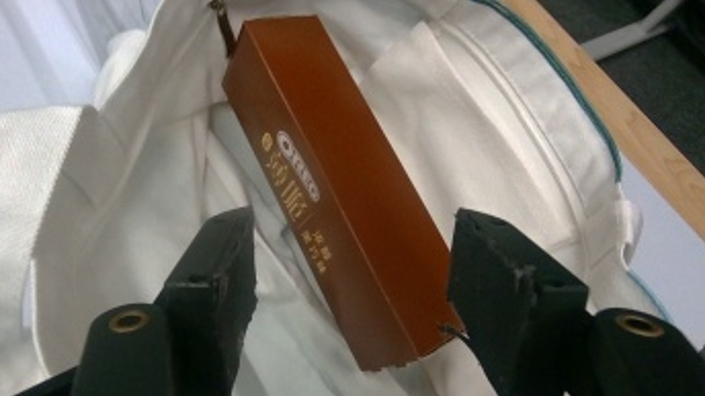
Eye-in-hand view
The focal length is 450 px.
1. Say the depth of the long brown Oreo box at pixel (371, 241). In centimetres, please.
20.6
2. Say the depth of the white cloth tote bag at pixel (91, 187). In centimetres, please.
15.9
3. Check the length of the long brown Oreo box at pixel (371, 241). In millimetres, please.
185
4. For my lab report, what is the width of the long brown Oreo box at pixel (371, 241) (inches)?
2.6
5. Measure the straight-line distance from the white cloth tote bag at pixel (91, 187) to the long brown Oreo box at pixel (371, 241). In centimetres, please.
11.9
